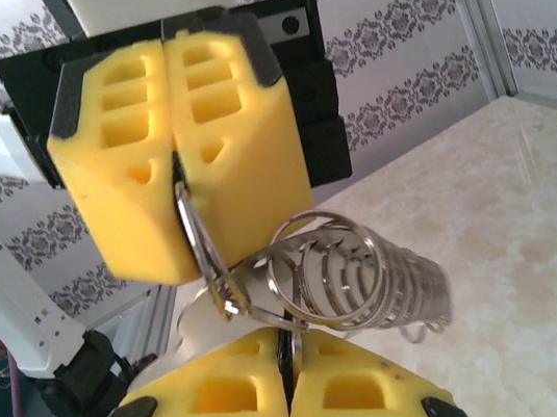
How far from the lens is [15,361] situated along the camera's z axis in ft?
1.515

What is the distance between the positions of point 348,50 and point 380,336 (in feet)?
1.604

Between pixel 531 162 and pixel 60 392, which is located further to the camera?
pixel 531 162

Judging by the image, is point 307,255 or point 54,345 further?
point 54,345

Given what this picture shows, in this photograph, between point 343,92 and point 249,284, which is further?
point 343,92

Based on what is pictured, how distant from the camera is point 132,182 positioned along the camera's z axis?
73 mm

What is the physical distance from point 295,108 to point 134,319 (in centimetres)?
73.6

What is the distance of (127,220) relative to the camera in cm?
7.5

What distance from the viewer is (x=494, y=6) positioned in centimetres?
66.6

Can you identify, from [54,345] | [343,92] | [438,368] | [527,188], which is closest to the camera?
[438,368]

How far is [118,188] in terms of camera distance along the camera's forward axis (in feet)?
0.240

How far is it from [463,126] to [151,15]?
0.687m

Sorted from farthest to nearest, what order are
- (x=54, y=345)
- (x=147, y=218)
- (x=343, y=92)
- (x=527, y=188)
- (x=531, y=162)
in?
(x=343, y=92) → (x=531, y=162) → (x=527, y=188) → (x=54, y=345) → (x=147, y=218)

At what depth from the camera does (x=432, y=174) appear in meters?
0.642

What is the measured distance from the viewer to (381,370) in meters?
0.071

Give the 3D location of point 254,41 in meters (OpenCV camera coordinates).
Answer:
(-0.006, -0.042, 0.102)

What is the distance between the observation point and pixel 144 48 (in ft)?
0.348

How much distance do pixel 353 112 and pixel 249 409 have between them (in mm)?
726

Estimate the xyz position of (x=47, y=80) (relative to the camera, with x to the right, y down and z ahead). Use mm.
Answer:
(-69, -38, 123)

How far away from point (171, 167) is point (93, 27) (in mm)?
83

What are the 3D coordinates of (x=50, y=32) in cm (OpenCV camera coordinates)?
(-35.9, -27.7, 64.1)

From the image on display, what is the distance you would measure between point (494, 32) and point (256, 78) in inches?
30.16

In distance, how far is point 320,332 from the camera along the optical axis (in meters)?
0.088
